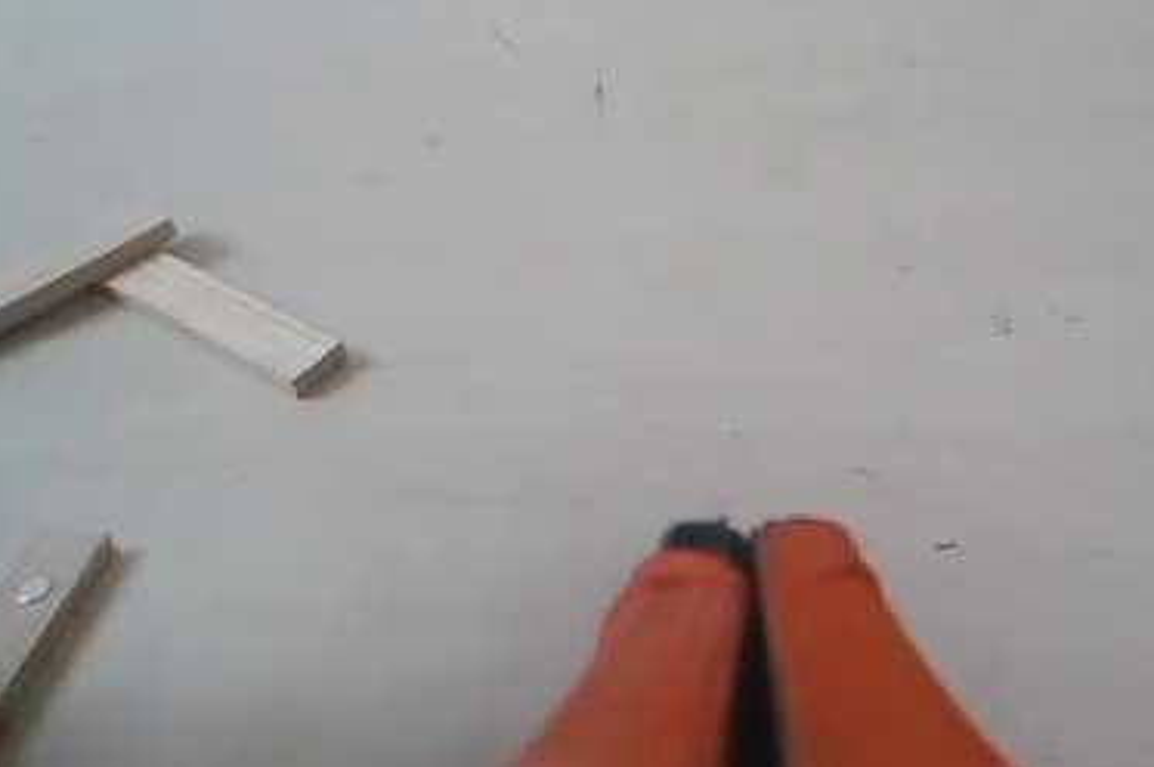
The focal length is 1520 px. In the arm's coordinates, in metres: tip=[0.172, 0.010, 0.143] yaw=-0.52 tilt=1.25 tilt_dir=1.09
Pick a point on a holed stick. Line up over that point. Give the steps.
Holed stick: at (10, 613)
Where the gripper would land: below the image
Gap right in the image: about -0.187 m
Gap up in the image: about 0.145 m
Image right, in the arm's axes = (cos(yaw), sin(yaw)) = (cos(-0.52), sin(-0.52)) = (0.868, -0.497)
Image up, in the arm's axes = (-sin(yaw), cos(yaw)) = (0.497, 0.868)
Move = gap right * image right + gap up * image up = -0.187 * (0.868, -0.497) + 0.145 * (0.497, 0.868) = (-0.090, 0.219) m
Target = tip + move = (0.172, 0.010) + (-0.090, 0.219) = (0.082, 0.229) m
Distance to move = sqrt((-0.090)^2 + 0.219^2) = 0.237 m
Lined up before moving (within 0.02 m)? 0.237 >= 0.02, so no
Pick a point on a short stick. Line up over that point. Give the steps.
Short stick: at (236, 326)
Where the gripper would land: below the image
Gap right in the image: about -0.159 m
Gap up in the image: about 0.238 m
Image right, in the arm's axes = (cos(yaw), sin(yaw)) = (cos(-0.52), sin(-0.52)) = (0.868, -0.497)
Image up, in the arm's axes = (-sin(yaw), cos(yaw)) = (0.497, 0.868)
Move = gap right * image right + gap up * image up = -0.159 * (0.868, -0.497) + 0.238 * (0.497, 0.868) = (-0.020, 0.286) m
Target = tip + move = (0.172, 0.010) + (-0.020, 0.286) = (0.152, 0.296) m
Distance to move = sqrt((-0.020)^2 + 0.286^2) = 0.287 m
Lined up before moving (within 0.02 m)? 0.287 >= 0.02, so no
